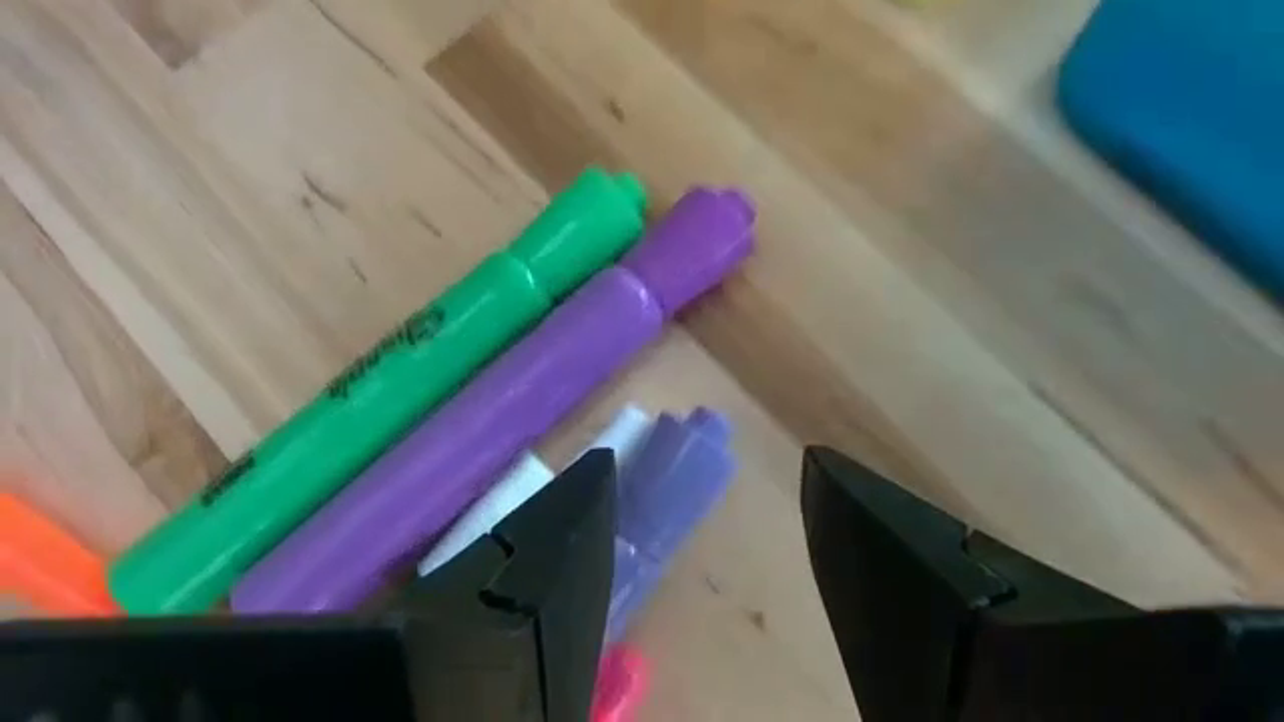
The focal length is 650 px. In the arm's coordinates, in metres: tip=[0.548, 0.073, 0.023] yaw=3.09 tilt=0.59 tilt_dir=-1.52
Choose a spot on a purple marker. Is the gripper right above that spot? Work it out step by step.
Purple marker: at (422, 484)
Going straight down, the gripper lands at: (718, 474)
Gap right in the image ≈ -0.056 m
Gap up in the image ≈ -0.002 m
Image right, in the arm's axes = (cos(yaw), sin(yaw)) = (cos(3.09), sin(3.09)) = (-0.999, 0.052)
Image up, in the arm's axes = (-sin(yaw), cos(yaw)) = (-0.052, -0.999)
Move = gap right · image right + gap up · image up = -0.056 · (-0.999, 0.052) + (-0.002) · (-0.052, -0.999) = (0.056, -0.001) m
Target = tip + move = (0.548, 0.073) + (0.056, -0.001) = (0.604, 0.072) m
Distance to move = √(0.056² + (-0.001)²) = 0.056 m
Lined up (within 0.02 m)? 0.056 ≥ 0.02, so no
